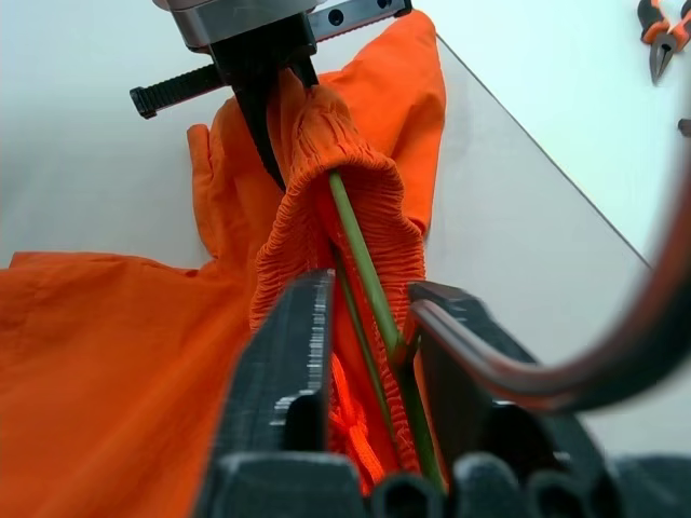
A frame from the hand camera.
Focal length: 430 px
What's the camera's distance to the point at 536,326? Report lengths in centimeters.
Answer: Around 24.2cm
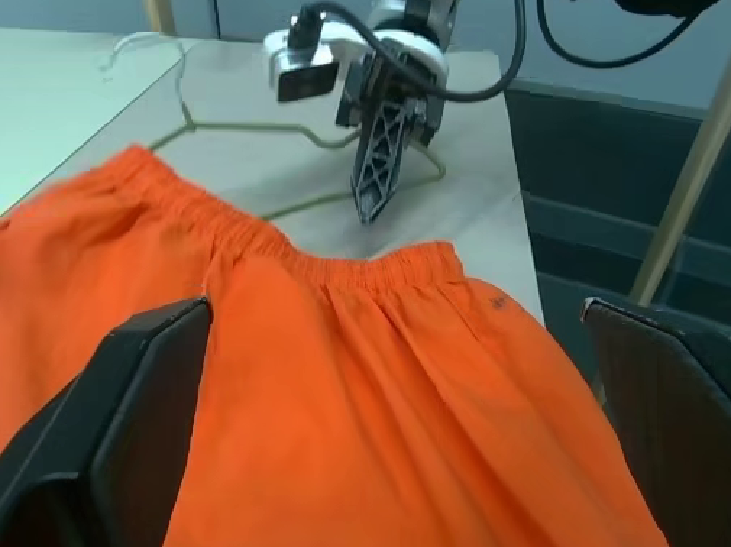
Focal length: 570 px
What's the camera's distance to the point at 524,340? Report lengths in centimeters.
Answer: Around 28.3cm
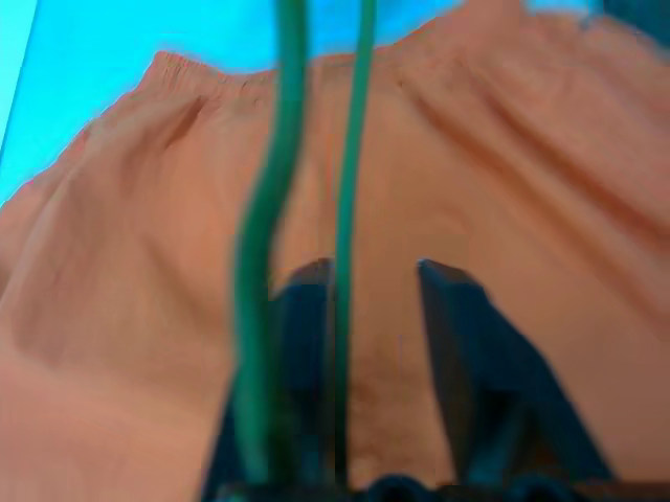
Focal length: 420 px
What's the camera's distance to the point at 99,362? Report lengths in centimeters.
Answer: Around 16.5cm
